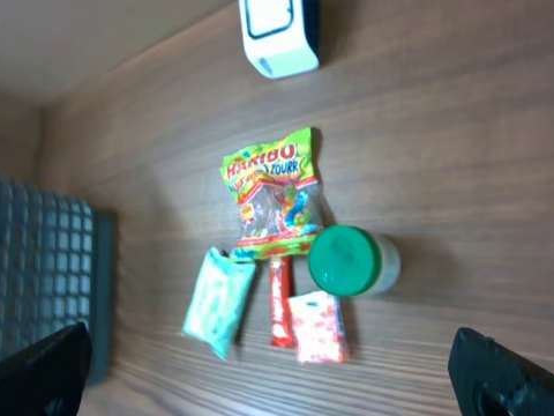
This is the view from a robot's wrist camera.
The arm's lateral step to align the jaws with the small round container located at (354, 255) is 7 cm right.
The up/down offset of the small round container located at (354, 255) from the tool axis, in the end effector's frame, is 11 cm down.
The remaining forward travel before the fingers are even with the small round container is 21 cm.
